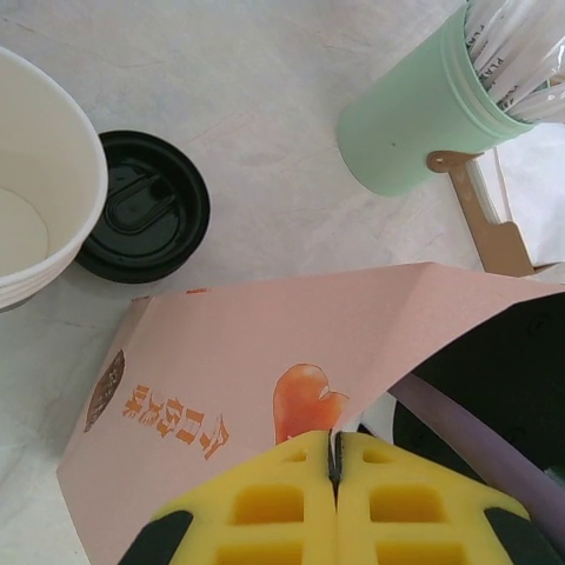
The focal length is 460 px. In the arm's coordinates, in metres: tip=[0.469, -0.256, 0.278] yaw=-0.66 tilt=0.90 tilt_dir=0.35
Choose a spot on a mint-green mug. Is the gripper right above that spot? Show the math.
Mint-green mug: pixel (427, 124)
Going straight down, the gripper lands at: (116, 428)
Error right in the picture ≈ 0.184 m
Error up in the picture ≈ 0.228 m
Picture right, in the arm's axes = (cos(yaw), sin(yaw)) = (cos(-0.66), sin(-0.66)) = (0.790, -0.613)
Picture up, in the arm's axes = (-sin(yaw), cos(yaw)) = (0.613, 0.790)
Move = error right * picture right + error up * picture up = 0.184 * (0.790, -0.613) + 0.228 * (0.613, 0.790) = (0.285, 0.067) m
Target = tip + move = (0.469, -0.256) + (0.285, 0.067) = (0.754, -0.189) m
Length of the move = sqrt(0.285^2 + 0.067^2) = 0.293 m
Lined up (within 0.02 m)? 0.293 >= 0.02, so no
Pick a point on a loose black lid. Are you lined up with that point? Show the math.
Loose black lid: pixel (144, 223)
Going straight down, the gripper lands at: (116, 428)
Error right in the picture ≈ -0.004 m
Error up in the picture ≈ 0.127 m
Picture right, in the arm's axes = (cos(yaw), sin(yaw)) = (cos(-0.66), sin(-0.66)) = (0.790, -0.613)
Picture up, in the arm's axes = (-sin(yaw), cos(yaw)) = (0.613, 0.790)
Move = error right * picture right + error up * picture up = -0.004 * (0.790, -0.613) + 0.127 * (0.613, 0.790) = (0.075, 0.103) m
Target = tip + move = (0.469, -0.256) + (0.075, 0.103) = (0.544, -0.153) m
Length of the move = sqrt(0.075^2 + 0.103^2) = 0.127 m
Lined up (within 0.02 m)? 0.127 >= 0.02, so no
